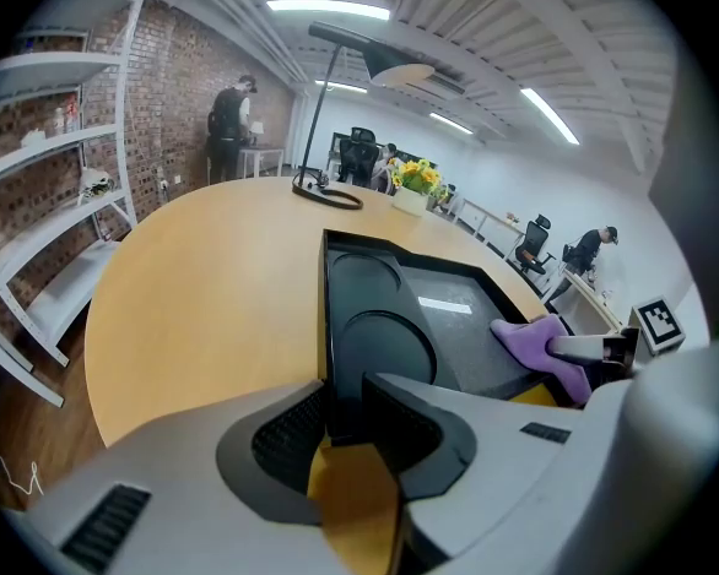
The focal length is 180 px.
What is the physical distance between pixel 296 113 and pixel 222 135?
137.07 inches

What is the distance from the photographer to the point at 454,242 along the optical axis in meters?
0.519

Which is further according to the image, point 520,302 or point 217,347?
point 520,302

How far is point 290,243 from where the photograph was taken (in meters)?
0.265

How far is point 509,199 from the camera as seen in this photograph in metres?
3.222

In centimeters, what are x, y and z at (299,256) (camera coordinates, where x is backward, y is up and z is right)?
(-24.4, 4.2, -8.1)

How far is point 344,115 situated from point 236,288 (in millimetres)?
5531

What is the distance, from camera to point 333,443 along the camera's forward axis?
96mm

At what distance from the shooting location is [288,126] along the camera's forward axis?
12.111 ft

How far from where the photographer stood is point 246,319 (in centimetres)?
15.1

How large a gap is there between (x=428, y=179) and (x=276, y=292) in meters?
0.556

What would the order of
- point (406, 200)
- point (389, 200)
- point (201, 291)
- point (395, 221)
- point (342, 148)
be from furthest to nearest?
point (342, 148) > point (389, 200) > point (406, 200) > point (395, 221) > point (201, 291)

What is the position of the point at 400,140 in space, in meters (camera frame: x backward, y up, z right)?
(-4.056, 3.844, 1.128)

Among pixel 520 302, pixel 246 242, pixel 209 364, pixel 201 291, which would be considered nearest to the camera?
pixel 209 364

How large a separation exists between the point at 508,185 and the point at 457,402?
16.757 ft

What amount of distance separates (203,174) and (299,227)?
2.955 metres

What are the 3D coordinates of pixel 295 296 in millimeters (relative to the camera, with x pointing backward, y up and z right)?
(-189, -9, -68)

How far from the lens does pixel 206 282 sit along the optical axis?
0.541 feet

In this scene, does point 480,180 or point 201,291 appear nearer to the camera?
point 201,291

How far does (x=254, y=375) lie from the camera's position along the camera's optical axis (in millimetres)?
118

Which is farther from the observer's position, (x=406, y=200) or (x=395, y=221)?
(x=406, y=200)

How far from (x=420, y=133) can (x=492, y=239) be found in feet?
10.853

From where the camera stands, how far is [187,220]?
0.790 ft
